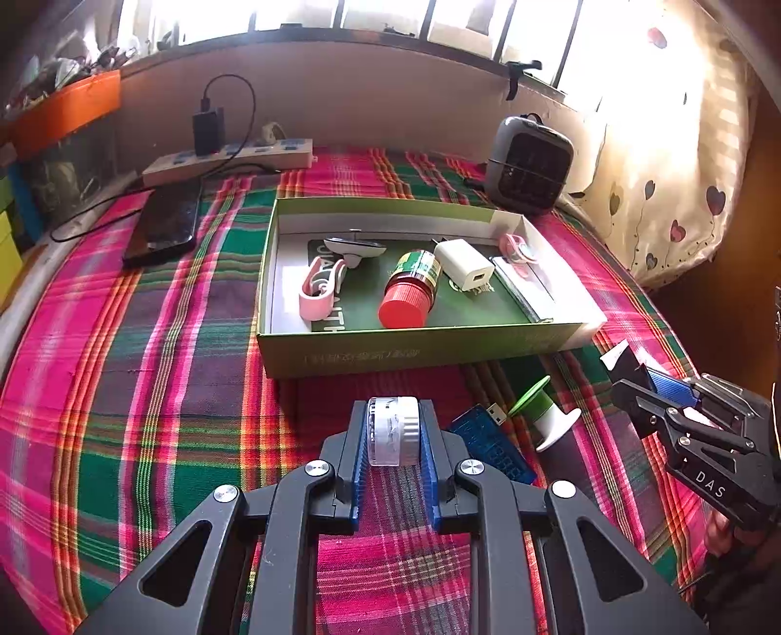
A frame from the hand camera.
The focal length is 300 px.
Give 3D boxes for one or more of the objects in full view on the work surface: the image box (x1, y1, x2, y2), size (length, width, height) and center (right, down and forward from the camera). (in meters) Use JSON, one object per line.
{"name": "green and white hook", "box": [508, 376, 581, 452], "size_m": [0.033, 0.025, 0.031], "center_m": [0.082, 0.057, 0.148]}

